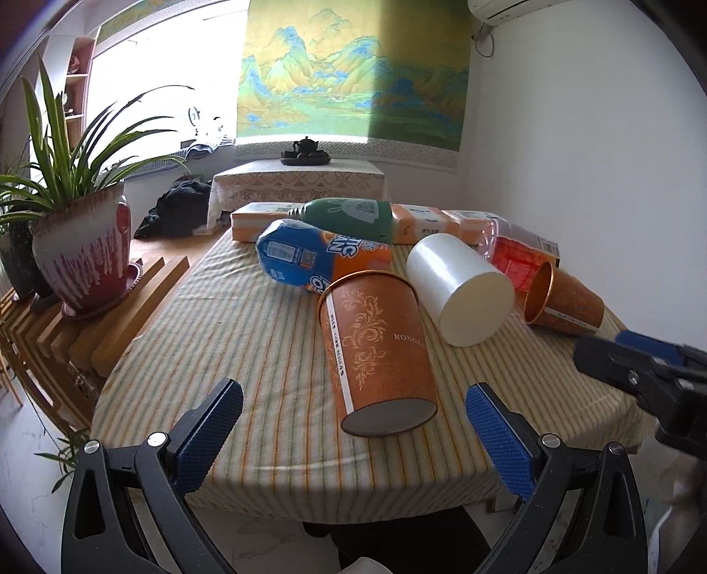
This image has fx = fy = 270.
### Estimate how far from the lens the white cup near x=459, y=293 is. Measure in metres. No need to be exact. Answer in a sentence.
It's about 0.19 m away.

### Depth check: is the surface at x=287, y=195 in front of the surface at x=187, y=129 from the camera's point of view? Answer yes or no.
Yes

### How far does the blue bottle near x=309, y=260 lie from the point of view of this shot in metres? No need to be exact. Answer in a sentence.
That's 0.23 m.

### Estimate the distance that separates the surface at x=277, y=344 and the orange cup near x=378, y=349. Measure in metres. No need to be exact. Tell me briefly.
~0.10 m

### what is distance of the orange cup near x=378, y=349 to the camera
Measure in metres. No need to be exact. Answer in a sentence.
The depth is 0.13 m.

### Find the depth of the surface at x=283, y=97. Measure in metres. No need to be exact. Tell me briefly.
About 1.26 m from the camera.

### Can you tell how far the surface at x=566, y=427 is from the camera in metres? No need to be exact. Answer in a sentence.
Its depth is about 0.15 m.

